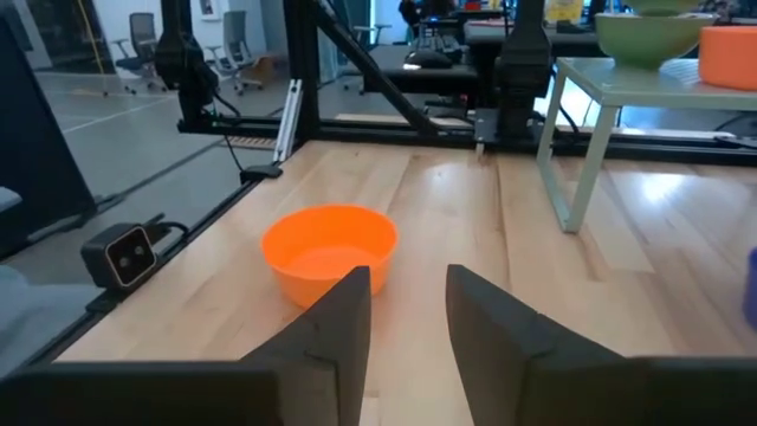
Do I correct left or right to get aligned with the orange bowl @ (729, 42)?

right

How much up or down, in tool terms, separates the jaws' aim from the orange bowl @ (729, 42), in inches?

up: 3 inches

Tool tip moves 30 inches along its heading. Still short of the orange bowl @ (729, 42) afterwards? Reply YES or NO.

NO

